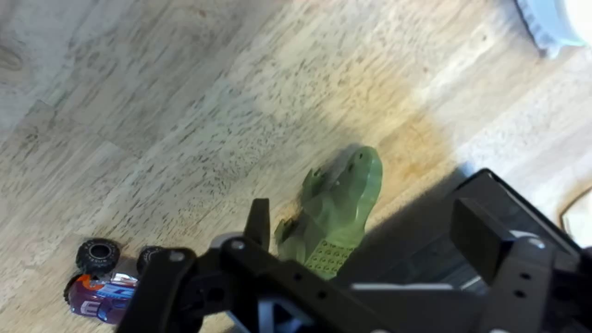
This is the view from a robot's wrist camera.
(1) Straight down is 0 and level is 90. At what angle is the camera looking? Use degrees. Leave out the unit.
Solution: 38
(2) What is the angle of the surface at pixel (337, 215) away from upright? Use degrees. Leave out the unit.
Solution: 16
